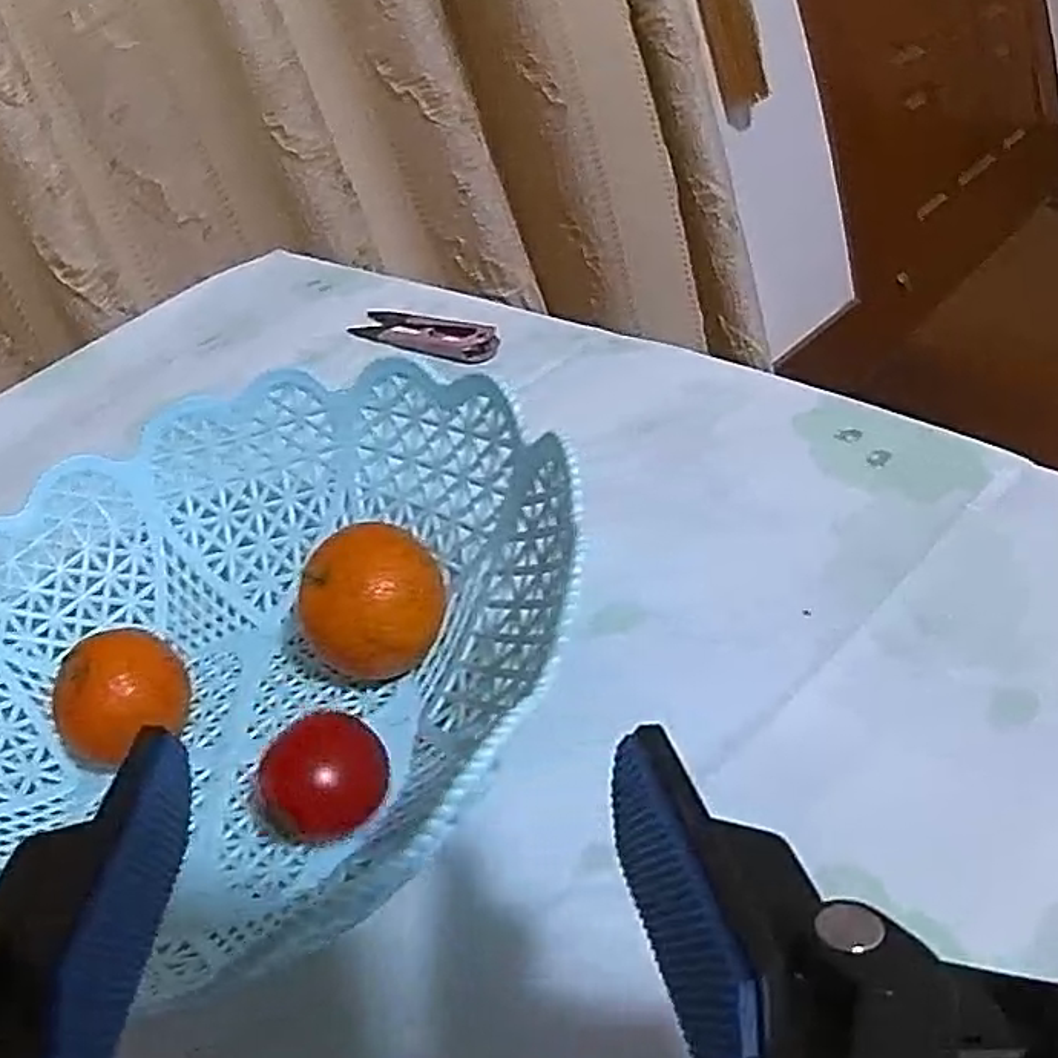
Input: Find the distance between the light blue lattice basket and the camera. Give it in meters.
Output: 0.299 m
Input: the red tomato broader than 0.07 m
Output: No
Input: What's the camera depth reading for the red tomato? Give it in meters.
Output: 0.194 m
